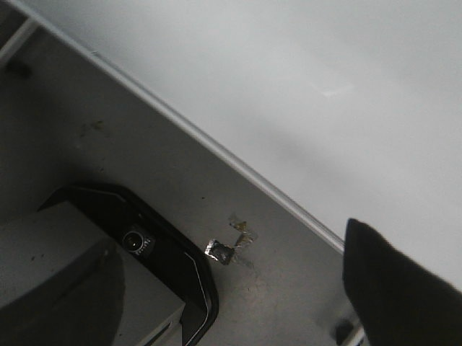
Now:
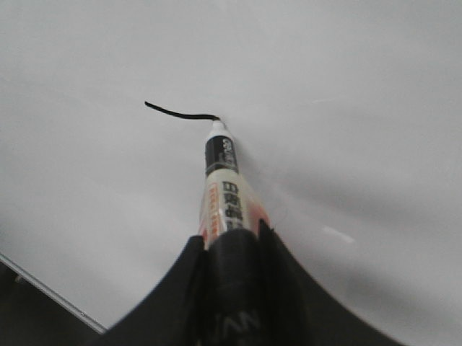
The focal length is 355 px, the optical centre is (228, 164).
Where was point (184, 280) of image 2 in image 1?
on the gripper
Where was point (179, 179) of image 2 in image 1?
out of view
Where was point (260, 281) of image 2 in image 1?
on the gripper
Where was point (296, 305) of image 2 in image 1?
on the gripper
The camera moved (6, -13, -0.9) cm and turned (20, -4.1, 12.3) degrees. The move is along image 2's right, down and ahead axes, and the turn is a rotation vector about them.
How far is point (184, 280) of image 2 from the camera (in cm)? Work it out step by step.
Same point in image 1: it moves with the camera, so can't triangulate
Estimated depth ≈ 8.3 cm
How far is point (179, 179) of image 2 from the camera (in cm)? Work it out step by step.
Same point in image 1: out of view, so can't triangulate
Estimated depth ≈ 24.5 cm
